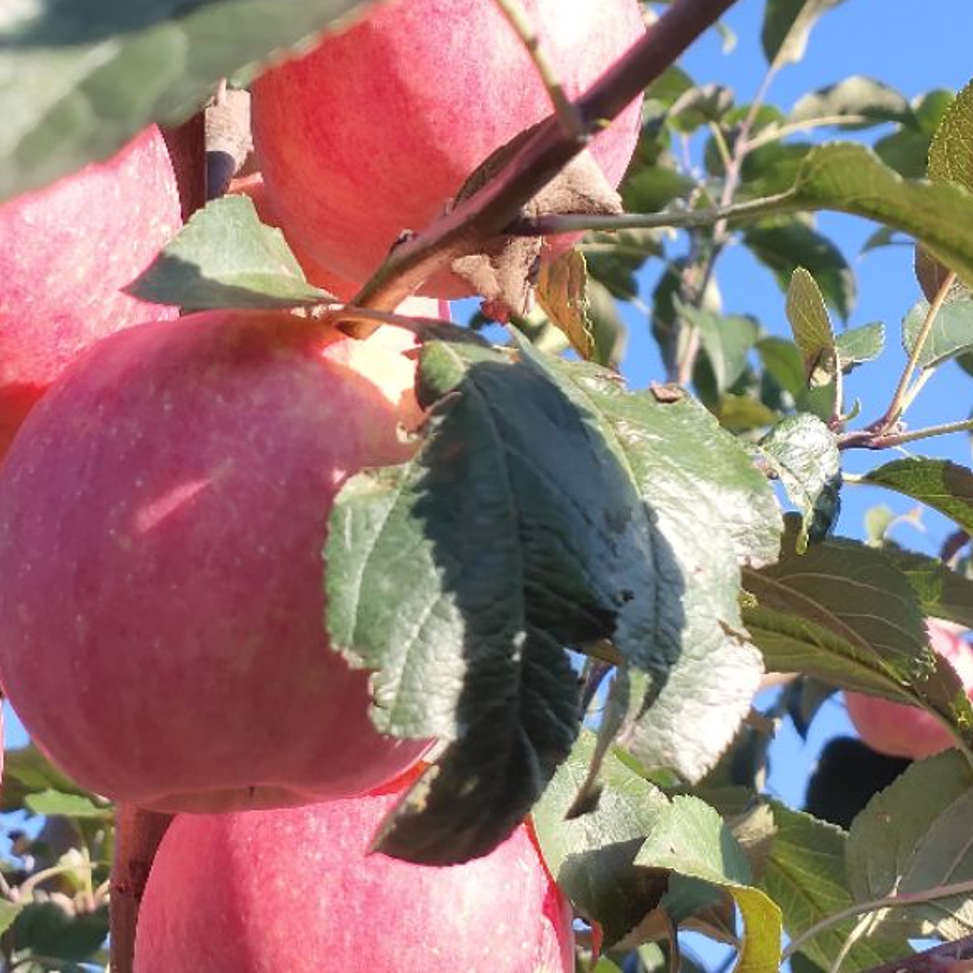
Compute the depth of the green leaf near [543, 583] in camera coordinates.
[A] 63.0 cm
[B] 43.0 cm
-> [B]
